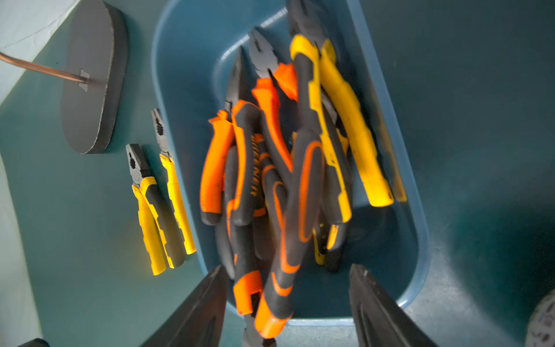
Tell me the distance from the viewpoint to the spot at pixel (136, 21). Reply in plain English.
Seen from the camera, the spot at pixel (136, 21) lies at a depth of 28.4 cm.
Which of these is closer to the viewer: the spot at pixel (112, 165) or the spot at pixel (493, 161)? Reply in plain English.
Of the spot at pixel (112, 165) and the spot at pixel (493, 161), the camera is closer to the spot at pixel (493, 161).
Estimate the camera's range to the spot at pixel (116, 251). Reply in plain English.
Along the camera's viewing axis, the spot at pixel (116, 251) is 33.0 cm out.
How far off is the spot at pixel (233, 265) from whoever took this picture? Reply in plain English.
The range from the camera to the spot at pixel (233, 265) is 15.5 cm.
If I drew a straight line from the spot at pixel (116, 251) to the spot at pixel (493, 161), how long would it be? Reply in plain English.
The vector from the spot at pixel (116, 251) to the spot at pixel (493, 161) has a length of 49.4 cm.
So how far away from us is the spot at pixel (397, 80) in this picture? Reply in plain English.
Measured from the camera, the spot at pixel (397, 80) is 16.2 cm away.
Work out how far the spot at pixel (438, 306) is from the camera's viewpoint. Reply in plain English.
The depth of the spot at pixel (438, 306) is 15.7 cm.
